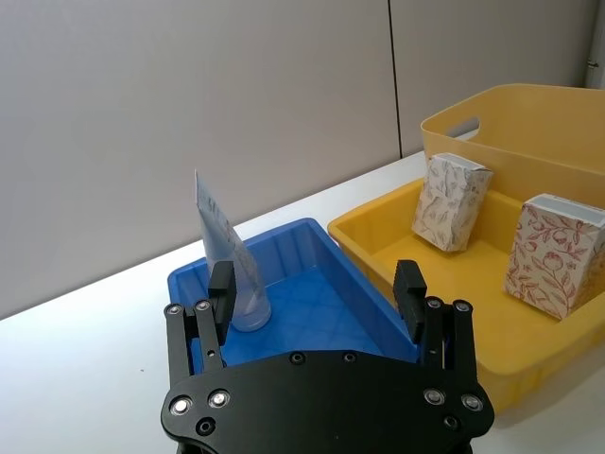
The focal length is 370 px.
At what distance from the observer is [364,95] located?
0.551 m

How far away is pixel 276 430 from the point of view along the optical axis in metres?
0.100

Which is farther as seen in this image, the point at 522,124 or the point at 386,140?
the point at 386,140

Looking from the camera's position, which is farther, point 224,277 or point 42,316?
point 42,316

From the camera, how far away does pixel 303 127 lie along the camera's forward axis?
0.533 meters

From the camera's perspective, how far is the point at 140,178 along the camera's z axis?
467 millimetres

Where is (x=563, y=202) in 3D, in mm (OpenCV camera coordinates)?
(215, -21, 303)

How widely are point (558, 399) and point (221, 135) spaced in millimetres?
442

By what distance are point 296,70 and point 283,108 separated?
0.168ft

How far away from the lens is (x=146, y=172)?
46.7 centimetres

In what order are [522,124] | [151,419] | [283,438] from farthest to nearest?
[522,124] > [151,419] > [283,438]

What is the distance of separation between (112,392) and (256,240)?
20.4 centimetres

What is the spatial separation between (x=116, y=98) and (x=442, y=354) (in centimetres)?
42.6

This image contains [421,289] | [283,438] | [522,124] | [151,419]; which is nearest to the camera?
[283,438]

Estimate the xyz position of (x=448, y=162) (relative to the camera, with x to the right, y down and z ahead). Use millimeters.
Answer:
(156, -70, 394)

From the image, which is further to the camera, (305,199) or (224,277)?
(305,199)

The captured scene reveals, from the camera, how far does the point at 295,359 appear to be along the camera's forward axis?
0.121m

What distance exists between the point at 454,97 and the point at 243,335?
1.721 ft

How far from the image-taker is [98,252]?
1.603 ft

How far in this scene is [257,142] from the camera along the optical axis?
1.686 feet

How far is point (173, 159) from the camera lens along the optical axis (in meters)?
0.474

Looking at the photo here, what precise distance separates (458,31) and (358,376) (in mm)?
616

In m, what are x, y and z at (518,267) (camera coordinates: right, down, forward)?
(0.201, 0.036, 0.342)
